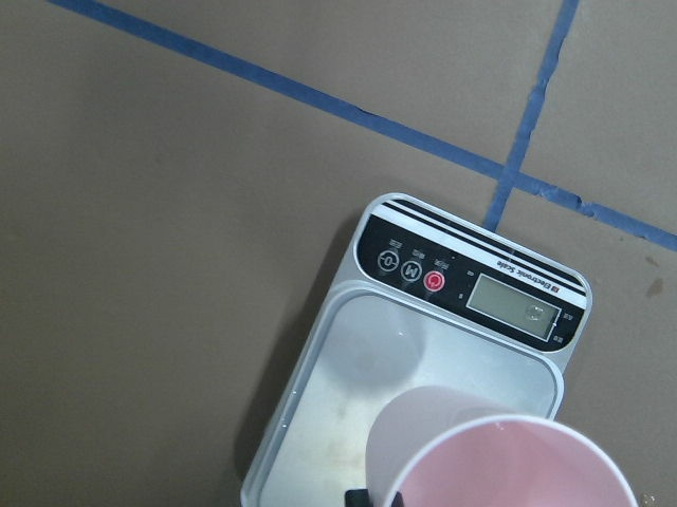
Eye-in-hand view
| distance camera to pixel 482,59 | 11.7 inches |
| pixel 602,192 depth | 12.2 inches |
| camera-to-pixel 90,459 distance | 11.4 inches |
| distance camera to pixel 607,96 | 12.0 inches |
